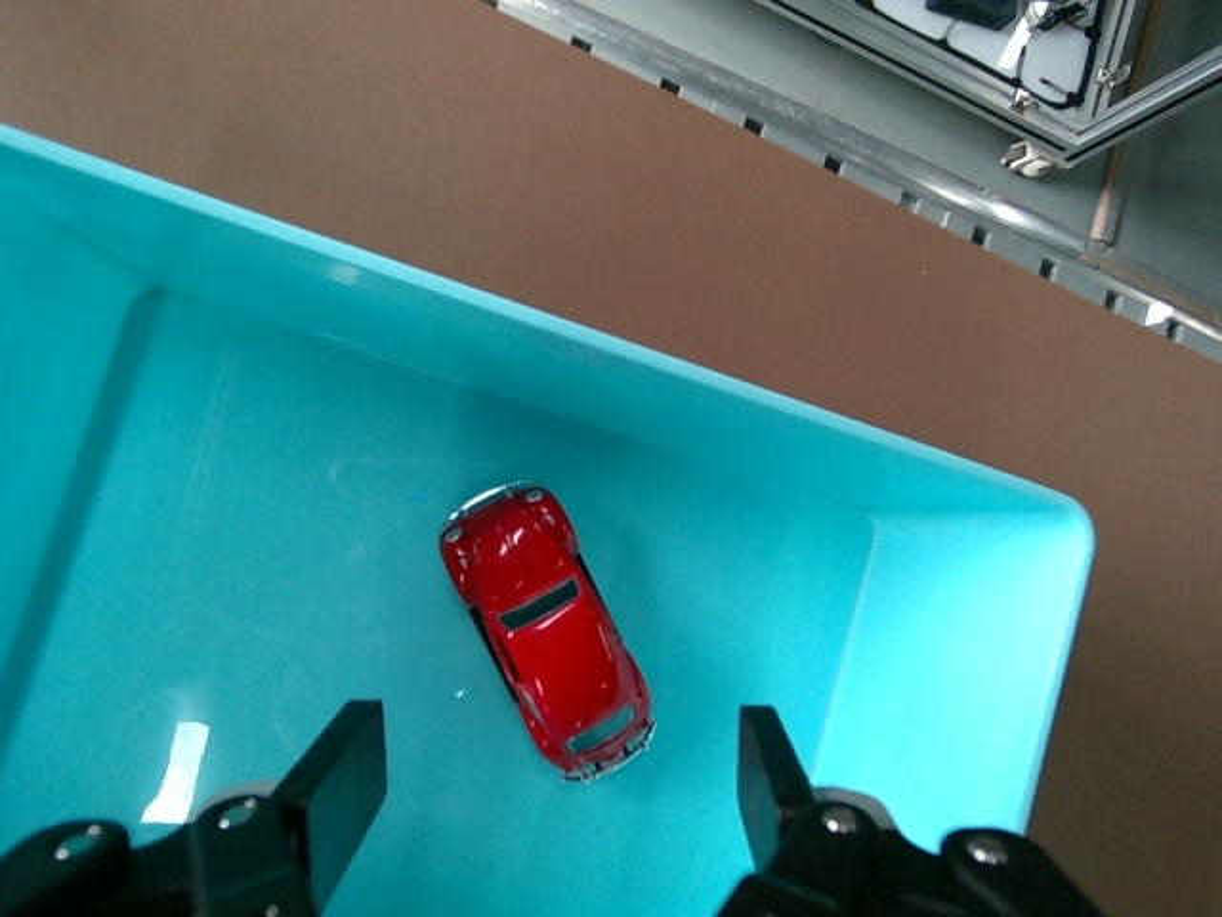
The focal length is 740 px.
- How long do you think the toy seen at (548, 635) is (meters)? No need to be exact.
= 0.11
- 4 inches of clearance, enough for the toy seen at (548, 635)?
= yes
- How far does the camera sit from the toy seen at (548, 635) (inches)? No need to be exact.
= 10
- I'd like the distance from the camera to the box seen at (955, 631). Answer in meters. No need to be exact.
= 0.26
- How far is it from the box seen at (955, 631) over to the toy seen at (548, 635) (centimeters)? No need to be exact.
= 14
